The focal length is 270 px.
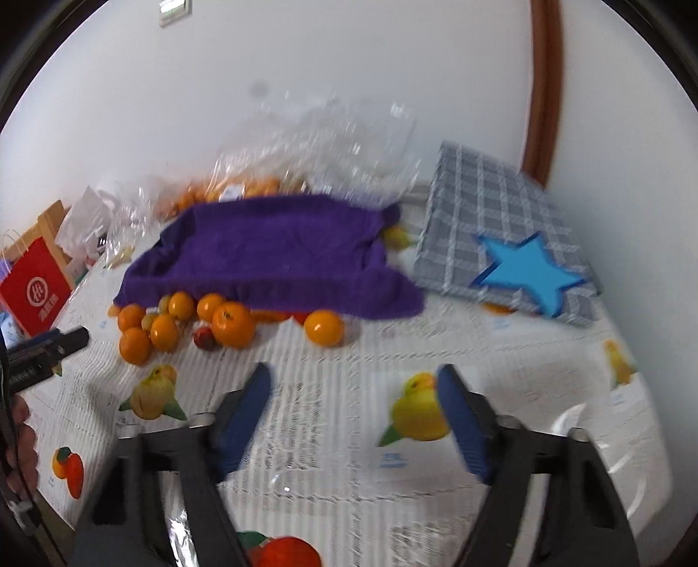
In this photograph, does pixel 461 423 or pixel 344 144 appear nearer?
pixel 461 423

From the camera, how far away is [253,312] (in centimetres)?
26.7

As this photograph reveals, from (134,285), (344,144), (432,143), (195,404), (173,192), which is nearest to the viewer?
(195,404)

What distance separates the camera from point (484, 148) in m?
0.49

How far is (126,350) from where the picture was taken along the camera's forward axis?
19.5 cm

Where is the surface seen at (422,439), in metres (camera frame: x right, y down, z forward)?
(0.049, 0.103, 0.169)

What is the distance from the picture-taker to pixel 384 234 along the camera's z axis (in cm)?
37.2

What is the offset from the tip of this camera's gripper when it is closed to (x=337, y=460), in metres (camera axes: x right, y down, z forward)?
(-0.013, 0.077, 0.031)

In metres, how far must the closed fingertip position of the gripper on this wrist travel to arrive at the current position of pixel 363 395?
0.08

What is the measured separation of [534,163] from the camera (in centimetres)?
46.3

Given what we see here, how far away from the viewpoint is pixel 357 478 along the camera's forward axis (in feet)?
0.49

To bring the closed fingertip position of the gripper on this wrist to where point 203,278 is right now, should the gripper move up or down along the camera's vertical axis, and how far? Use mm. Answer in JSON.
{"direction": "up", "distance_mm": 56}

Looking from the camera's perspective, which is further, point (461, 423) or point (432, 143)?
point (432, 143)

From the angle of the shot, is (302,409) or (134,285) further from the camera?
(134,285)

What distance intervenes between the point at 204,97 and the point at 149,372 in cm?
56.2

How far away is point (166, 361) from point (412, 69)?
62.7 cm

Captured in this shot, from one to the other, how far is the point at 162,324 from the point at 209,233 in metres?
0.22

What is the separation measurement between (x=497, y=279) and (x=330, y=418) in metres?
0.22

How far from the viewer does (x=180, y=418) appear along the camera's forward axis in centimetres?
17.5

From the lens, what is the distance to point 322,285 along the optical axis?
24.9cm

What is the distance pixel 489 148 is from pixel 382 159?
1.041 feet

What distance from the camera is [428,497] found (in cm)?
13.7

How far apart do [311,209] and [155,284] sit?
0.829ft

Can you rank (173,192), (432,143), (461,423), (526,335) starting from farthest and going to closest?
1. (432,143)
2. (173,192)
3. (526,335)
4. (461,423)

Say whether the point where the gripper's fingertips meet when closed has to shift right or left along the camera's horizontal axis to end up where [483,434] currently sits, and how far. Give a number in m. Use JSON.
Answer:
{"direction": "right", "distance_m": 0.037}

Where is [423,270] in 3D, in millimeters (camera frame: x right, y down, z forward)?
(73, -27, 276)

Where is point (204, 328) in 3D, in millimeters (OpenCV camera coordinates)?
(-143, 31, 226)
